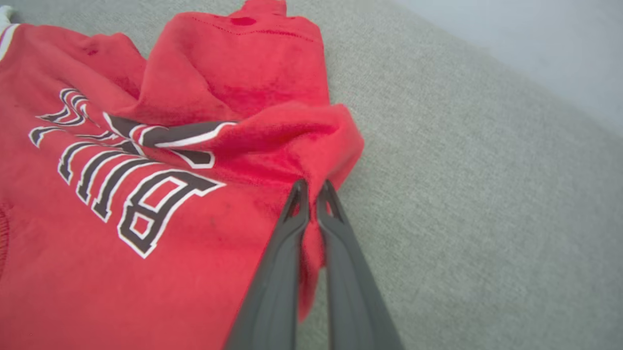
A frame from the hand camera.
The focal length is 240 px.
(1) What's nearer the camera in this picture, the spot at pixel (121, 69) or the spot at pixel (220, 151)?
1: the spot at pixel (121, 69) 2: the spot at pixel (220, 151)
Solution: 2: the spot at pixel (220, 151)
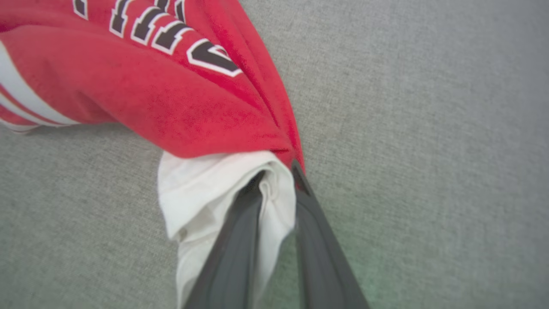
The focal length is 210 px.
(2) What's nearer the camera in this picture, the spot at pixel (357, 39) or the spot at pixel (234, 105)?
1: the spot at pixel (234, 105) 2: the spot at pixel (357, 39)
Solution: 1: the spot at pixel (234, 105)
